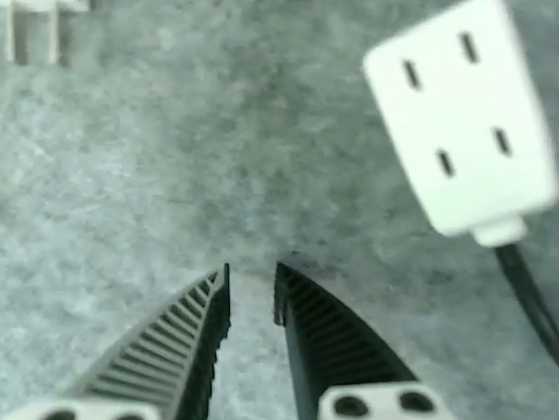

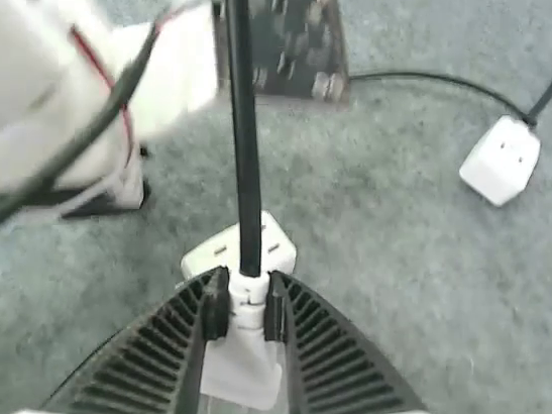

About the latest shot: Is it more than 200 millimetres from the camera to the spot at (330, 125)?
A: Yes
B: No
A
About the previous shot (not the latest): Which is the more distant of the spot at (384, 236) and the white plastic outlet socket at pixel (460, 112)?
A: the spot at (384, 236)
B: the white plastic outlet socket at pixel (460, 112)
A
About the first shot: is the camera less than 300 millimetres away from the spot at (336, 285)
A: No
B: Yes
B
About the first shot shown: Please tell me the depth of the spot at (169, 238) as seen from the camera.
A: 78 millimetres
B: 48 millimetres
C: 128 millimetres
C
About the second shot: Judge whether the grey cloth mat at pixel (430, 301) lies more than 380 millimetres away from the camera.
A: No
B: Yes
A
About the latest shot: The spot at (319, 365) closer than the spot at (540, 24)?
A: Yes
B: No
A
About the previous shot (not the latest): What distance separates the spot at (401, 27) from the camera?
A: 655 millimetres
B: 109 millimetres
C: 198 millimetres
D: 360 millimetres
B
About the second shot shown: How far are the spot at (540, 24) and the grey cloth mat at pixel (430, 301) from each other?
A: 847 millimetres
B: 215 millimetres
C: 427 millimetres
B
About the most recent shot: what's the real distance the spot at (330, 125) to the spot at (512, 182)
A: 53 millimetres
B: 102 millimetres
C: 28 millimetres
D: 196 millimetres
B
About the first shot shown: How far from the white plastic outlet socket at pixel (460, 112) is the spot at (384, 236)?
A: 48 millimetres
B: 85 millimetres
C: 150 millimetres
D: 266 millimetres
A
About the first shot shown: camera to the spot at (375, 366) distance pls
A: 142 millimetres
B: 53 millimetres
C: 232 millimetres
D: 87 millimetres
D
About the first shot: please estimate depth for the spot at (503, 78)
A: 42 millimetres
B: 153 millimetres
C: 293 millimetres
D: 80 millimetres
D
